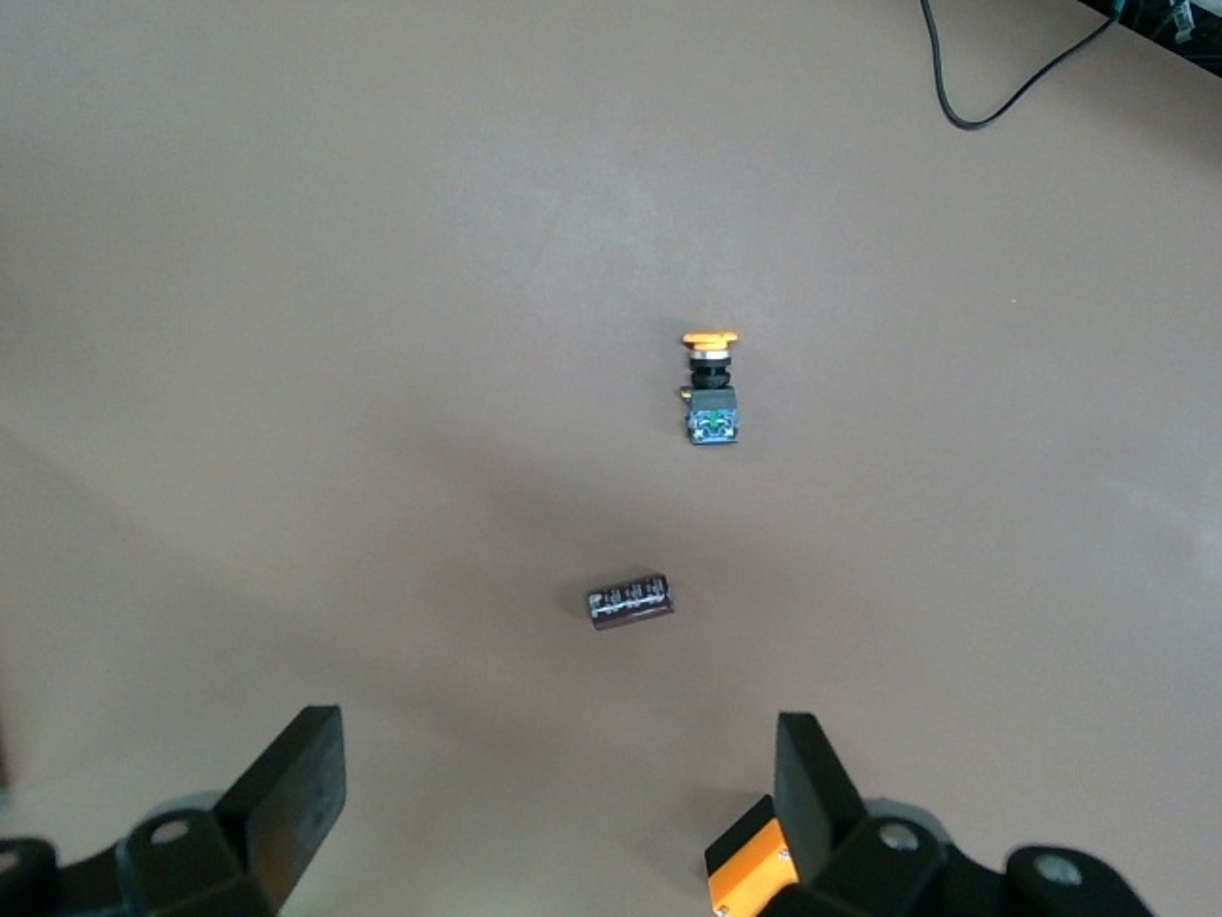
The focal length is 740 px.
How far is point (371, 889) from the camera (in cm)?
61.8
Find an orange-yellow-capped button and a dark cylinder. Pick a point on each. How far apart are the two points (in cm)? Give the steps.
Orange-yellow-capped button: pixel (711, 394), depth ≈ 52.5 cm
Dark cylinder: pixel (631, 600), depth ≈ 55.5 cm
Gap in the image plane ≈ 16.2 cm
Depth gap = 55.5 - 52.5 = 3.0 cm
Total distance = √(gap in the image plane² + depth gap²) = √(16.2² + 3.0²) = 16.5 cm
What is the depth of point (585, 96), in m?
0.52
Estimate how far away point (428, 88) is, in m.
0.52
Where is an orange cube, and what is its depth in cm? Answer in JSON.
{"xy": [753, 870], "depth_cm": 54.0}
